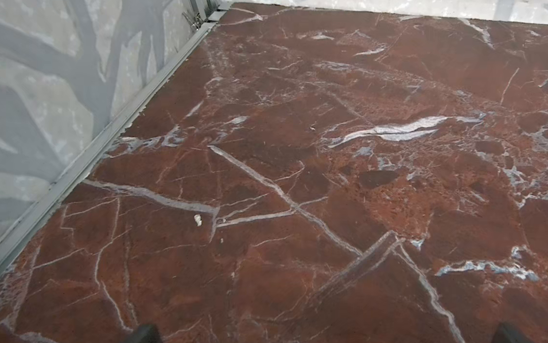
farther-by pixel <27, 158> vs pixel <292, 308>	5 inches
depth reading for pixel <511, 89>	10 inches
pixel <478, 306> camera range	6 inches
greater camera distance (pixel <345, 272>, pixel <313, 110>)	pixel <313, 110>
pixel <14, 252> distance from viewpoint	9 inches
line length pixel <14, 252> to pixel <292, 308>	7 inches
